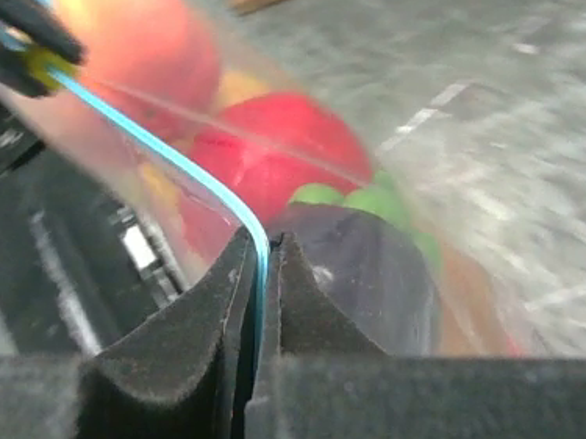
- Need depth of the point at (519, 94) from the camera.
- 15.2 in
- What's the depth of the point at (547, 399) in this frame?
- 1.3 in
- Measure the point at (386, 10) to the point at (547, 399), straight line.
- 16.5 in
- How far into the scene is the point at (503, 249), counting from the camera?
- 14.7 in
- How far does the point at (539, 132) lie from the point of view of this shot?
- 14.9 in
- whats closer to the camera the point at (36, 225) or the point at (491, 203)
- the point at (491, 203)
